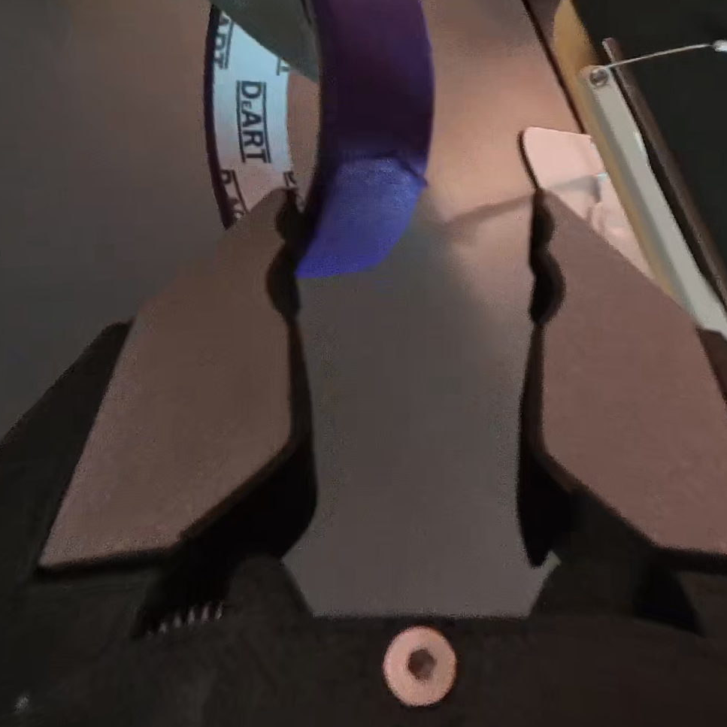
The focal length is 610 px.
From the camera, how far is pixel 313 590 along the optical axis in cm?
23.5

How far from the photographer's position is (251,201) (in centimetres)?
18.6

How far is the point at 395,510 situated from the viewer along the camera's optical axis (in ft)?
0.875

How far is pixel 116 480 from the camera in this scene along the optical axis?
7.5 centimetres

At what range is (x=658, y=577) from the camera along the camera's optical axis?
0.214 ft

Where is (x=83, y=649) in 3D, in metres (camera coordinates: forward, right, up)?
(0.062, -0.024, -0.024)

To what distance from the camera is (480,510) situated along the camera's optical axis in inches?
11.74

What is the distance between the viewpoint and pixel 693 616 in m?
0.060

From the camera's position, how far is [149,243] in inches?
8.86

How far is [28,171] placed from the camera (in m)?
0.204
